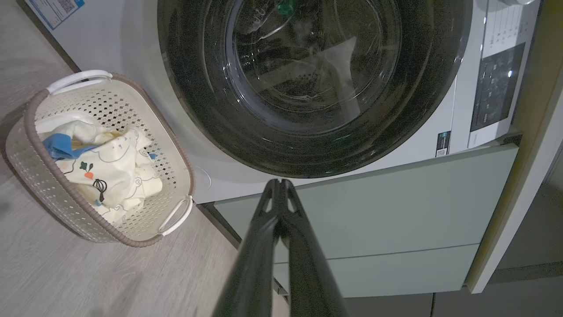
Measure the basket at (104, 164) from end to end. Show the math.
Physical size ≈ 29.0 cm
Edge pixels: (49, 86), (158, 240)
Size in the image = √((158 - 49)² + (240 - 86)²) = 189 px
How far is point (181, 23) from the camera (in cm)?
33.2
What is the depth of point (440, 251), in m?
0.69
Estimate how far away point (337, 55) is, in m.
0.39
